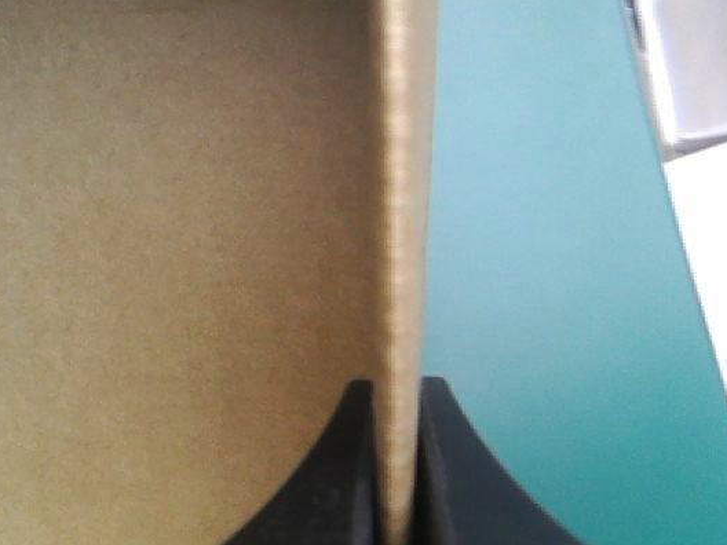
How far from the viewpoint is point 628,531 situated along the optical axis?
0.29 metres

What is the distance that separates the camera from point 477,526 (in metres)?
0.07

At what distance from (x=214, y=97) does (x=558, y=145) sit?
17.0cm

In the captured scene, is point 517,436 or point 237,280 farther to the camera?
point 517,436

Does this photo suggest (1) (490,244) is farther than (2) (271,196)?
Yes

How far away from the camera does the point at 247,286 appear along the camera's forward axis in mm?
171

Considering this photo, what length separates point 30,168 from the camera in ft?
0.56

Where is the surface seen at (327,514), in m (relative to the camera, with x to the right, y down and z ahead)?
(-0.004, 0.027, 0.078)

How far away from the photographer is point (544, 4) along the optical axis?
0.929ft

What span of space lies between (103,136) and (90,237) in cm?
2.5

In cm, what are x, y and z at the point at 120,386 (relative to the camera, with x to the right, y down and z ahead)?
(-6.3, 2.9, 18.0)

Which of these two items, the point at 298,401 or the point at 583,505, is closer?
the point at 298,401

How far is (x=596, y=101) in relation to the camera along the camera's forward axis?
286mm

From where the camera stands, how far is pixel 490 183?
28.2cm

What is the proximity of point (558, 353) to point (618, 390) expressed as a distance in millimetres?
31

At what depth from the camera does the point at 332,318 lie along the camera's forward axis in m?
0.17

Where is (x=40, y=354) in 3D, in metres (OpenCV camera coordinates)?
(-0.083, 0.021, 0.182)

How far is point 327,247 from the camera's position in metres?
0.17

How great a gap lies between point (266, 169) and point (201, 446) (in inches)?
2.93

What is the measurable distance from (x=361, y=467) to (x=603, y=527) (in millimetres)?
241

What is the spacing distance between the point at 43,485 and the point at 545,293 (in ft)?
0.64
